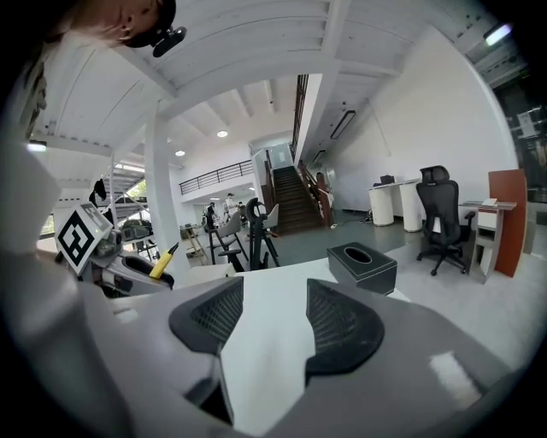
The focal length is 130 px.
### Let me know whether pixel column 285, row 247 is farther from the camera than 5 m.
no

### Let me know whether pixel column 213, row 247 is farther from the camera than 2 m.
no

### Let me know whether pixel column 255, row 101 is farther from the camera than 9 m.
no

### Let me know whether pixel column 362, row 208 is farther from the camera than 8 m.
no

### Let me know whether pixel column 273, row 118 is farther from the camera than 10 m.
no

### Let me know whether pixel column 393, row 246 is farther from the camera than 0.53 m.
yes

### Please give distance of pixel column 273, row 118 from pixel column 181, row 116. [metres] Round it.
4.4 m

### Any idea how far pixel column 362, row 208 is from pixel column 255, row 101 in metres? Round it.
6.4 m

